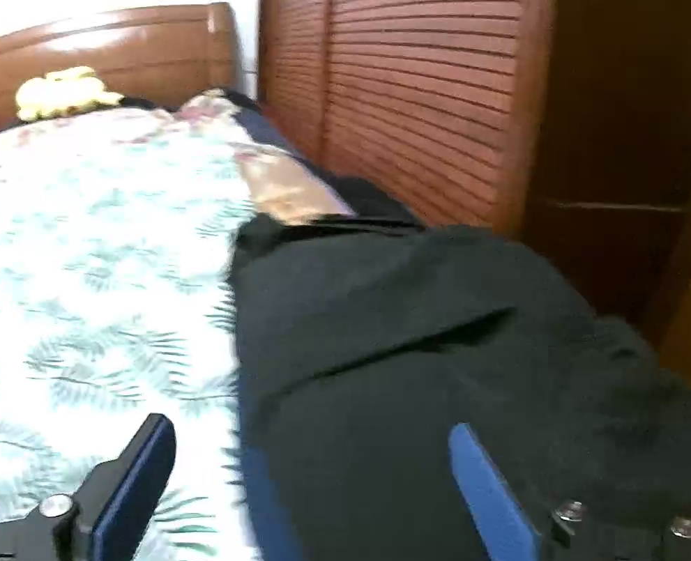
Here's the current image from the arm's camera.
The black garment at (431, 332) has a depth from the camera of 8.4 inches.
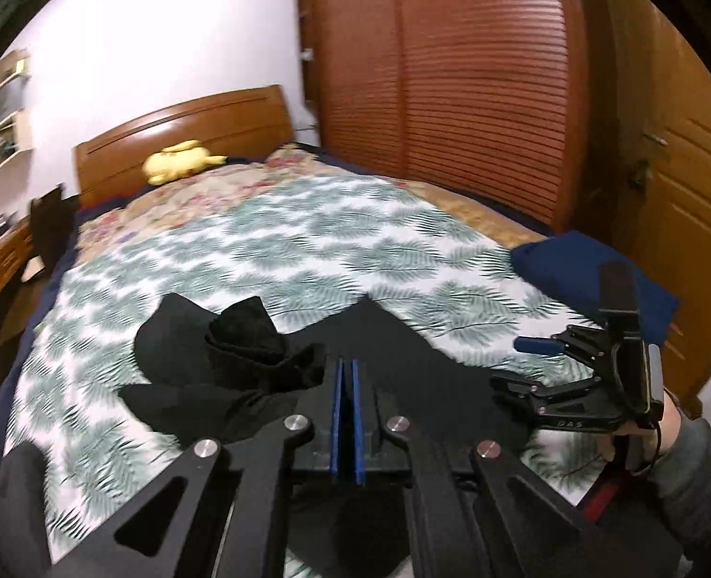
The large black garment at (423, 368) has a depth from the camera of 13.8 inches.
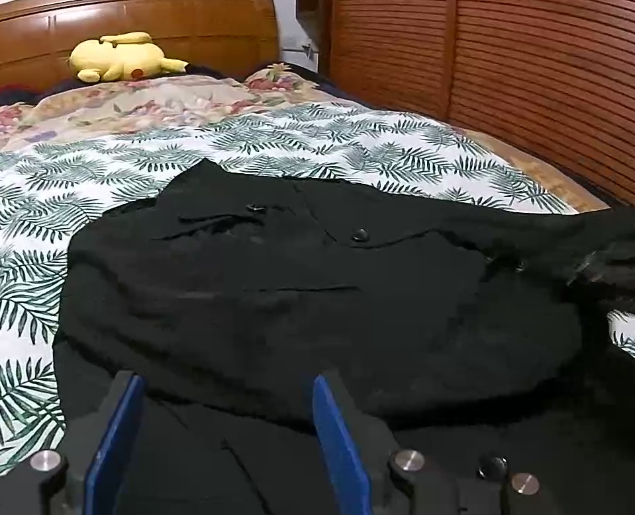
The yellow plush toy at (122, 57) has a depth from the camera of 51.2 inches.
